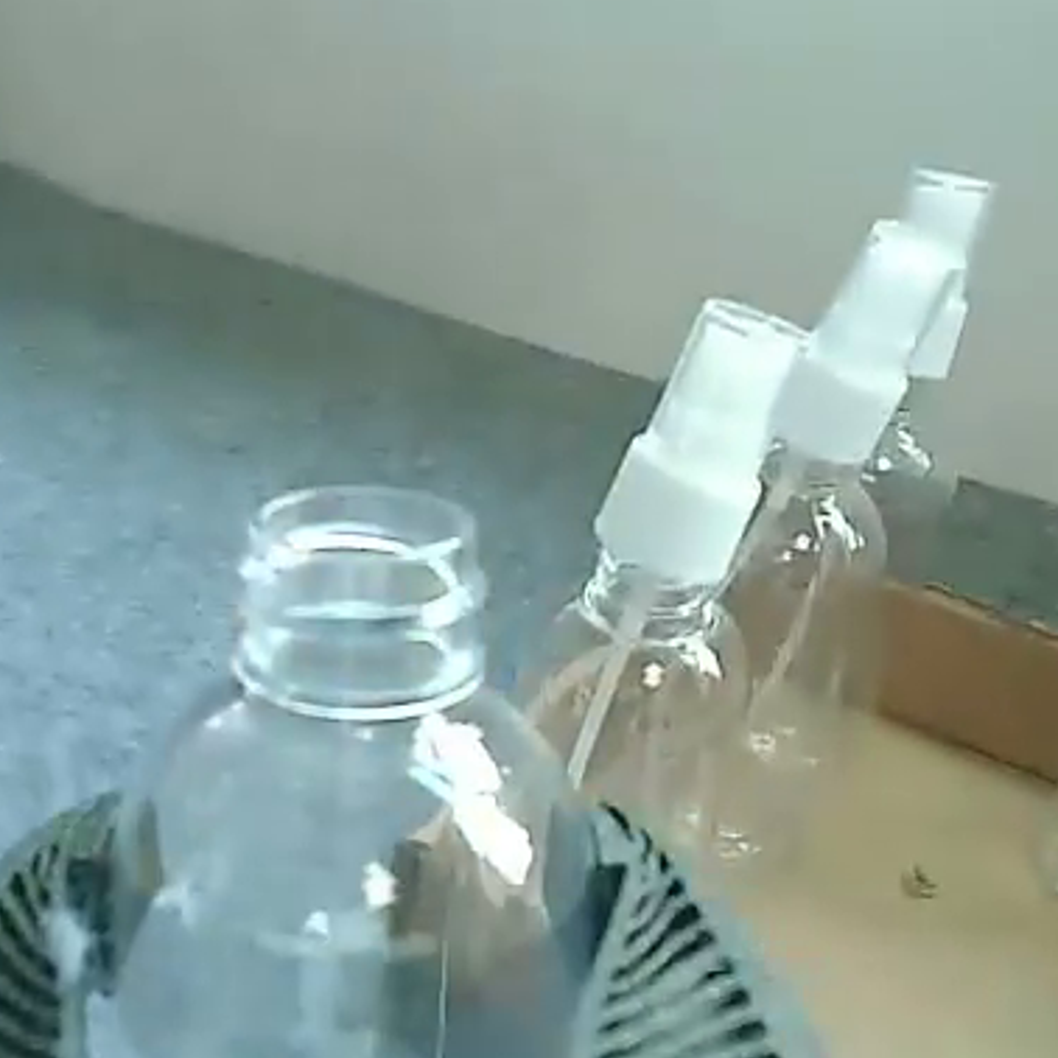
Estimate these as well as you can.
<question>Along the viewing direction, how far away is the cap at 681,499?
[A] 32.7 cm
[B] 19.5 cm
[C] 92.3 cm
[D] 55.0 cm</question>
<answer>[B] 19.5 cm</answer>
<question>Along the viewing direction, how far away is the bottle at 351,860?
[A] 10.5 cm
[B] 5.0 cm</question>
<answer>[A] 10.5 cm</answer>
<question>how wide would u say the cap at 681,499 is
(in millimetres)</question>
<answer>18 mm</answer>
